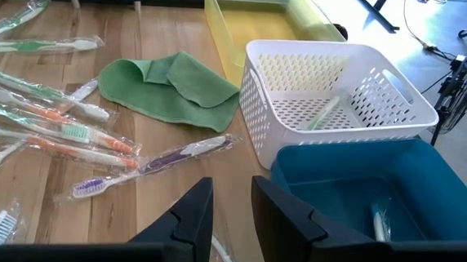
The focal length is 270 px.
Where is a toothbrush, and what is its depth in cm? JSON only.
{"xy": [92, 188], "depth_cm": 25.5}
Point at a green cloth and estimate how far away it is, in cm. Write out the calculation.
Position in the image: (168, 87)
Edges: (108, 64), (236, 107)
Apparent size = √((236 - 108)² + (107 - 64)²) = 135 px
Real size ≈ 17.6 cm
Distance = focal length · real size / apparent size = 270 · 17.6 / 135 = 35.2 cm
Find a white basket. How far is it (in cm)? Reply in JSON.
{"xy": [297, 71], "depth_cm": 36.5}
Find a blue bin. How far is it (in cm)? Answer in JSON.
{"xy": [344, 176], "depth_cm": 31.1}
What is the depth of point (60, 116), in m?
0.299
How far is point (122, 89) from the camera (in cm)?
34.8
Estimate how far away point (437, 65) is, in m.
2.199
